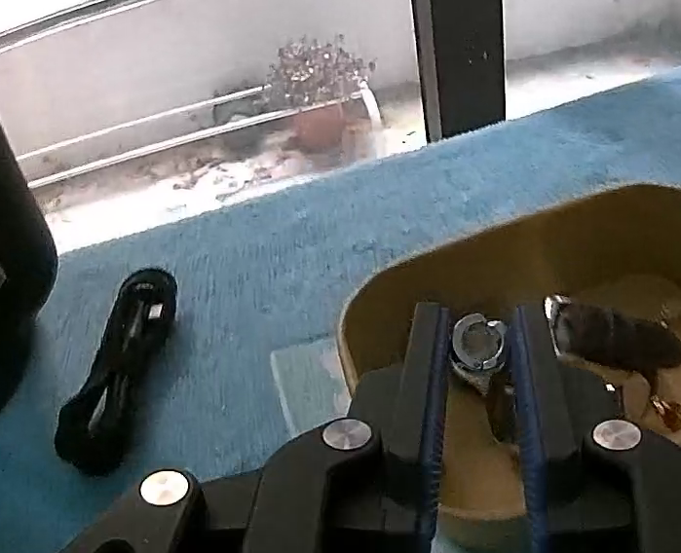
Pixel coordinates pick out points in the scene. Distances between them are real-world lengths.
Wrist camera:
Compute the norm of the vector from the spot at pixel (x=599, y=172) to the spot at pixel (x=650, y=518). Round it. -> 0.30 metres
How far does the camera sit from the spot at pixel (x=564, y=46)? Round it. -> 1.87 metres
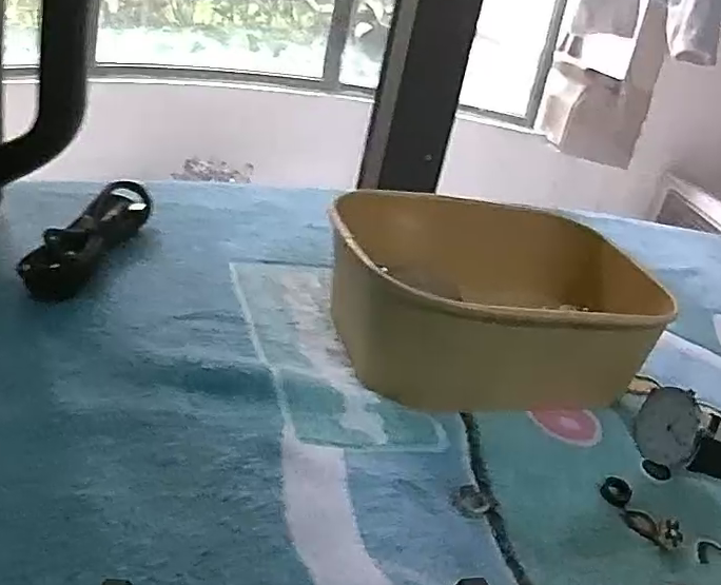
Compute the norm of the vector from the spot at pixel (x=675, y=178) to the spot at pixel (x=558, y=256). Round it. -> 2.15 metres
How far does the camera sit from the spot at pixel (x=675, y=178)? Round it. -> 2.18 metres
